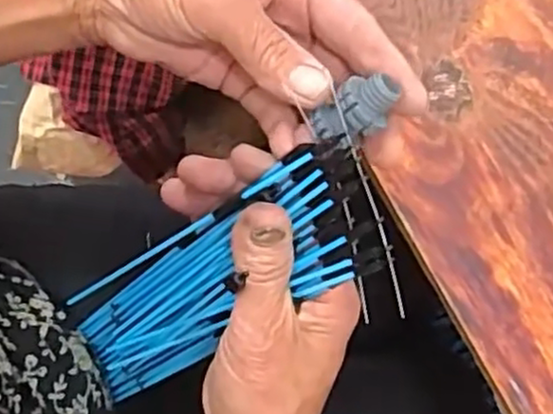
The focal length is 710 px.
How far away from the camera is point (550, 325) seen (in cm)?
35.4

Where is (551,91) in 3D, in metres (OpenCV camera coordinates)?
(0.152, -0.064, 0.383)

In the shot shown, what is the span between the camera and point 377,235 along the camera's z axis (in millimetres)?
277

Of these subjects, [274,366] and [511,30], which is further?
[511,30]

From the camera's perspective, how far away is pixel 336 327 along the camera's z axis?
0.31 m

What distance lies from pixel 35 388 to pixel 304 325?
194 millimetres

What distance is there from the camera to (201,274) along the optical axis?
42.4 centimetres

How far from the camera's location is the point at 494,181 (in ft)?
1.22

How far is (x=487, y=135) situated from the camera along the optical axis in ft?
1.23

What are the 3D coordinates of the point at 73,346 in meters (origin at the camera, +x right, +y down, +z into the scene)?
(-0.127, 0.087, 0.452)

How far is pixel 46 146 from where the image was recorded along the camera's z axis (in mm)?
870

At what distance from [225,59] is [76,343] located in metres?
0.22

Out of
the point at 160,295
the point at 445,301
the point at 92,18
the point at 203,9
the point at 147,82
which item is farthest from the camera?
the point at 147,82

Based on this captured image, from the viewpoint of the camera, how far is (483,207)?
36.7cm

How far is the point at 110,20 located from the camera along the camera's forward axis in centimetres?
30.8

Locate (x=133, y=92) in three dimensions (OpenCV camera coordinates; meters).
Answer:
(-0.164, -0.132, 0.818)

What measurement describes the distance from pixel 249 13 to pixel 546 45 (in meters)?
0.20

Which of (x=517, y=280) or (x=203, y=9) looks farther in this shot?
(x=517, y=280)

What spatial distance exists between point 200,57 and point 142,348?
0.20 m

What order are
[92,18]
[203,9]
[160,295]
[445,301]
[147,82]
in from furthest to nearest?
[147,82], [160,295], [445,301], [92,18], [203,9]

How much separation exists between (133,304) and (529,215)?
0.786 ft

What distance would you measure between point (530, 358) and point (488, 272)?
47 mm
